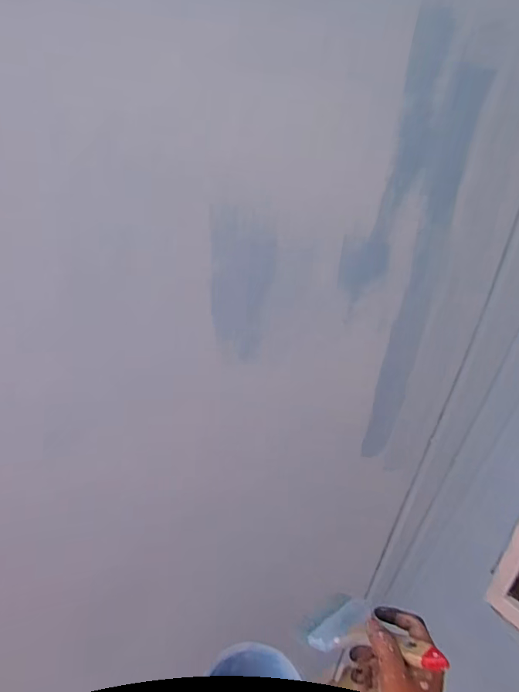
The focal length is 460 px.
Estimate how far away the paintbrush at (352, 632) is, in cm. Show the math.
Edges: (304, 635), (448, 661)
Physical size across the line of sight ≈ 16.8 cm
Apparent size = √((448 − 304)² + (661 − 635)²) = 146 px
Distance from the camera = focal length × physical size ÷ apparent size = 460 × 16.8 ÷ 146 = 52.9 cm
